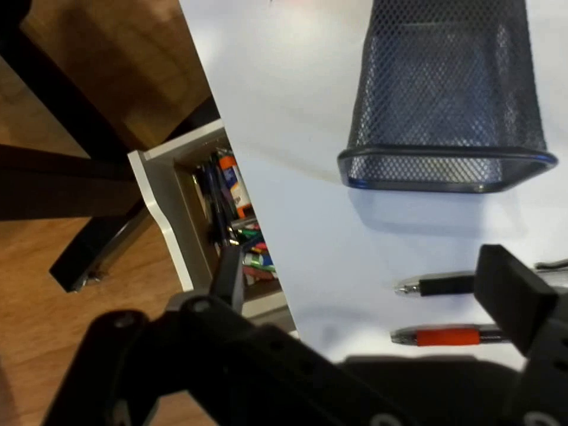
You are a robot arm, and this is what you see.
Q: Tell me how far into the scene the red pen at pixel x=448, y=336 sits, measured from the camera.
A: Roughly 11 in
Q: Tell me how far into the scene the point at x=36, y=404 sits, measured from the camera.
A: Roughly 49 in
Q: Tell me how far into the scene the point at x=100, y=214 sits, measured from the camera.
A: Roughly 35 in
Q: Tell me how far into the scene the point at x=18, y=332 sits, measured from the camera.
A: Roughly 50 in
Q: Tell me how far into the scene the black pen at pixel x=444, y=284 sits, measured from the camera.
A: Roughly 11 in
